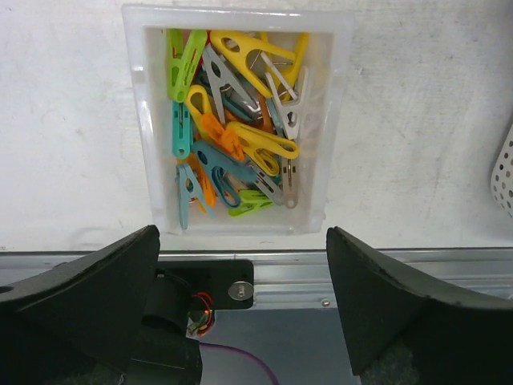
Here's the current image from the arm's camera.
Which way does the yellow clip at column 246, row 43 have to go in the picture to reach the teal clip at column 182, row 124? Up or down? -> down
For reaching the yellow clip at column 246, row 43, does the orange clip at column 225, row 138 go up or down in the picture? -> up
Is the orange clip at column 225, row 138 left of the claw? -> yes
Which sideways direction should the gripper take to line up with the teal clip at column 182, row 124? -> left
